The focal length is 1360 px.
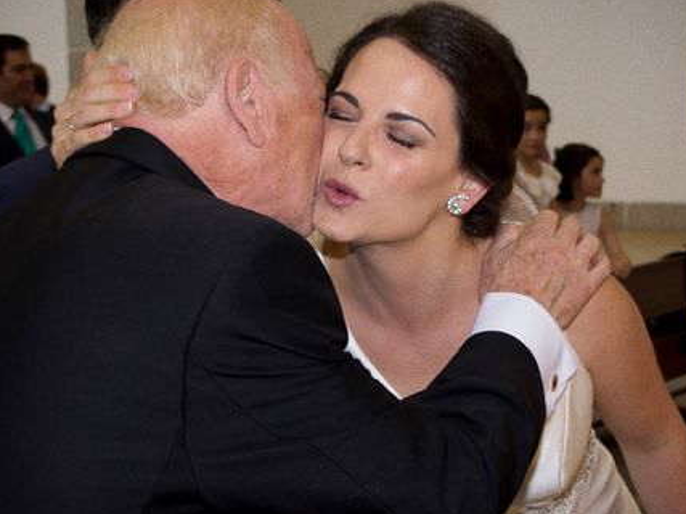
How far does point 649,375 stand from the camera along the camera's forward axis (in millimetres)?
2176

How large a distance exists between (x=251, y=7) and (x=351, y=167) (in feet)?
1.90

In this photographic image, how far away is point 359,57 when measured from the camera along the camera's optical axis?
6.97 ft

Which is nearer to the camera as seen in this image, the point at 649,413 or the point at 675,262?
the point at 649,413

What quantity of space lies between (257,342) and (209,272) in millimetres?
81

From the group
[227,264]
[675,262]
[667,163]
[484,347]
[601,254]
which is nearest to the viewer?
[227,264]

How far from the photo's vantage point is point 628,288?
5.72 meters

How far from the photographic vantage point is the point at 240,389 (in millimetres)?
1268

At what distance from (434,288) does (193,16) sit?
88cm

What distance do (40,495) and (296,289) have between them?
309 mm

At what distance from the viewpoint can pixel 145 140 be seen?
1.44m

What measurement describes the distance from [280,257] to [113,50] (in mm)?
348

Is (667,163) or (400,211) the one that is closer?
(400,211)

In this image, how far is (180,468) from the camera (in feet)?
4.17

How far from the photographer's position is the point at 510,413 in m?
1.42

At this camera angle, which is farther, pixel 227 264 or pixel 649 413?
pixel 649 413

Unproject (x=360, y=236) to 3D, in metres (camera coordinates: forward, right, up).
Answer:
(2.06, 0.03, 0.03)

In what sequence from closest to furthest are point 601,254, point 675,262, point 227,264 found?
point 227,264 → point 601,254 → point 675,262

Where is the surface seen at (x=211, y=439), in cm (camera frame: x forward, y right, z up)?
(127, -12, -17)

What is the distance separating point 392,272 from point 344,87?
312 millimetres

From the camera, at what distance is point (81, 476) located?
4.12ft

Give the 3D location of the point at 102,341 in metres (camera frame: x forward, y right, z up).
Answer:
(1.27, -0.23, -0.08)

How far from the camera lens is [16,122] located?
18.8 feet
